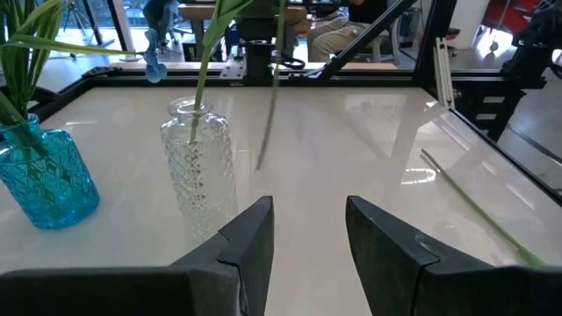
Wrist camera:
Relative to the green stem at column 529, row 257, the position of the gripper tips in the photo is higher.
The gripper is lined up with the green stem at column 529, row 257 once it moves 23cm right and 12cm down.
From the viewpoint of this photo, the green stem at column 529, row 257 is 27cm away.
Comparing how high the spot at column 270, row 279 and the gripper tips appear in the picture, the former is lower.
